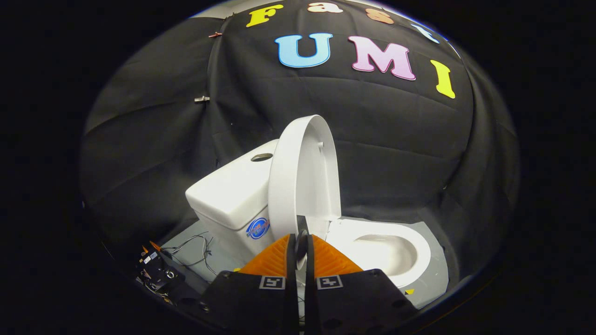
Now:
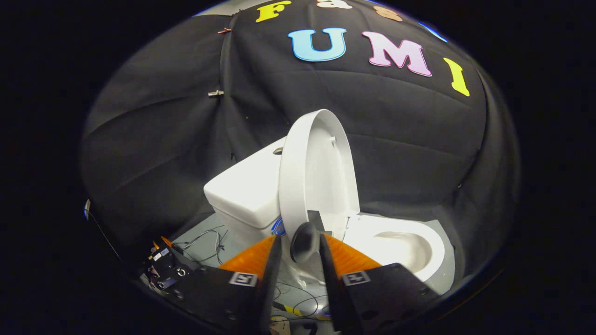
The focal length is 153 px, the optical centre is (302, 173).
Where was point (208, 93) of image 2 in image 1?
[195, 98]
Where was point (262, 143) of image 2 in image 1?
[245, 149]
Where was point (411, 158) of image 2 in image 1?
[394, 162]
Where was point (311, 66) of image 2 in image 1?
[295, 72]
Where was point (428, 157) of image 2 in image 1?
[411, 160]
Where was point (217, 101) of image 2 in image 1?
[203, 107]
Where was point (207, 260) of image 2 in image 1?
[196, 265]
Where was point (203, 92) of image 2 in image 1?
[189, 97]
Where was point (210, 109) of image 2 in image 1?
[196, 114]
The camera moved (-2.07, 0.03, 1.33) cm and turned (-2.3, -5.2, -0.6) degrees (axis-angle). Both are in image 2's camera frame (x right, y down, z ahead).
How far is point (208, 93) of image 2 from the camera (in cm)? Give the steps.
Same point in image 1: (195, 98)
Lens distortion: too large to triangulate
Depth ≈ 64.0 cm
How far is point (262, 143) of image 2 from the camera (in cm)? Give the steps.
Same point in image 1: (245, 149)
Lens distortion: too large to triangulate
Depth ≈ 92.9 cm
